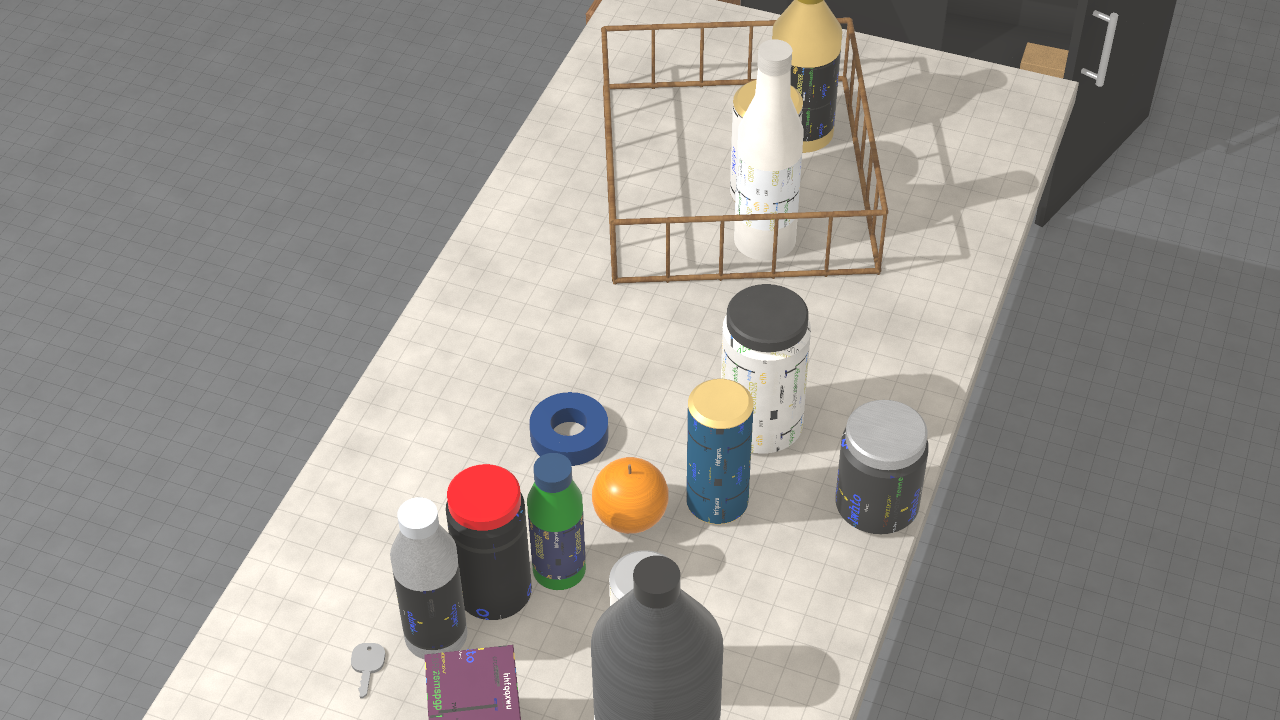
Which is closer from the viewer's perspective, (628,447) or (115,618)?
(628,447)

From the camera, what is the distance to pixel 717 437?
154.8 cm

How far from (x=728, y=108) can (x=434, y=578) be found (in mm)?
725

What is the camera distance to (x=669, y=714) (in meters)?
1.26

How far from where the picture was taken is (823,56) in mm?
1865

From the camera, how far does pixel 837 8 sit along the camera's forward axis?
125.00 inches

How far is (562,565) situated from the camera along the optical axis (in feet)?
5.15

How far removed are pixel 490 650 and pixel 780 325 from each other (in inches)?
14.22

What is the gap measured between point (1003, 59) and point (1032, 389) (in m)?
0.72

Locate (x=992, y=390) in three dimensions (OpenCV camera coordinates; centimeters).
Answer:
(50.4, 4.4, 276.3)

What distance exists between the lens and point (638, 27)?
1961mm

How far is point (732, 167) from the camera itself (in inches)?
73.85

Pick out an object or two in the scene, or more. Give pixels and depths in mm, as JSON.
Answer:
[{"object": "bottle", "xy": [427, 581], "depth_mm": 1469}]

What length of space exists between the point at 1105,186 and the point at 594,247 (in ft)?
4.68

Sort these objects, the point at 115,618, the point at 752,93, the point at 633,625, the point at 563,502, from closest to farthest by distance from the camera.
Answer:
the point at 633,625
the point at 563,502
the point at 752,93
the point at 115,618

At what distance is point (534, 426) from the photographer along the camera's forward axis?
1688mm

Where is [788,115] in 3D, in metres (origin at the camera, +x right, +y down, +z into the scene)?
(0.133, -0.220, 1.737)

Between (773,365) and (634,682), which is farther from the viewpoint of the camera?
(773,365)
